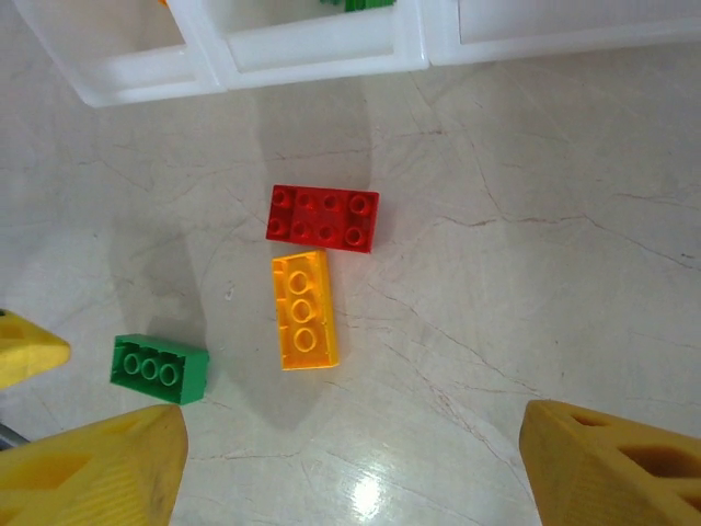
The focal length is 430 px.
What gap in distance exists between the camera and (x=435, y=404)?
22.0 centimetres

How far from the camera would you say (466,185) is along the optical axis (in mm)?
220

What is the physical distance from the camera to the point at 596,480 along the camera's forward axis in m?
0.068

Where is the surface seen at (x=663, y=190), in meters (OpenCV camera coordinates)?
(0.139, -0.032, 0.186)

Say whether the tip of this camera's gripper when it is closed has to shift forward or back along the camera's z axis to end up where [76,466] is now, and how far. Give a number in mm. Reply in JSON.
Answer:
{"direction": "back", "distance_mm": 23}

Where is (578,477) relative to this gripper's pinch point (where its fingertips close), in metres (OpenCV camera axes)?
(0.038, 0.001, -0.020)

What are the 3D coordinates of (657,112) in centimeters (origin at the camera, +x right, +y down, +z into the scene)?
(13.8, -6.7, 18.9)

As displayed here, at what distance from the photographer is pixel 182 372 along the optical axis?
10.44 inches

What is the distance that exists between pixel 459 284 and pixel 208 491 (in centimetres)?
20.6

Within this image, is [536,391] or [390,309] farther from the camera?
[390,309]

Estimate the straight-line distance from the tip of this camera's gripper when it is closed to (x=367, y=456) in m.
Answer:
0.157

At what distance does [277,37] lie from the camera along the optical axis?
21.8 centimetres

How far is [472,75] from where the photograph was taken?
222 mm

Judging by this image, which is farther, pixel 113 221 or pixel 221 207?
pixel 113 221

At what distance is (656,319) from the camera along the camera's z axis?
0.184 meters

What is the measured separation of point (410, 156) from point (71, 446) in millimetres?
202

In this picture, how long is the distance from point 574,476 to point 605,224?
15.4 cm

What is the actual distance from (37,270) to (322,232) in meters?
0.278

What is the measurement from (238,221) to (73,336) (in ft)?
0.576

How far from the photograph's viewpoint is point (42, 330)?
8.89 inches

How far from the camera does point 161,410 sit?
0.085 m

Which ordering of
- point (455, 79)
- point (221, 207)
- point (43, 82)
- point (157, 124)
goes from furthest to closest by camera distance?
point (43, 82) → point (157, 124) → point (221, 207) → point (455, 79)

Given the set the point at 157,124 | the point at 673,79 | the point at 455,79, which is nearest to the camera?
the point at 673,79

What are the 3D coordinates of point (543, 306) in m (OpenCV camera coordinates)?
(0.094, 0.020, 0.203)

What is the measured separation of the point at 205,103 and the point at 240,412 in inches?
8.13

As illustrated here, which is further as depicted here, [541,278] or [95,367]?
[95,367]

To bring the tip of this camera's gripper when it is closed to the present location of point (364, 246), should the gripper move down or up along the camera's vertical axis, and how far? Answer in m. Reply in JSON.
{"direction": "up", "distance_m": 0.045}
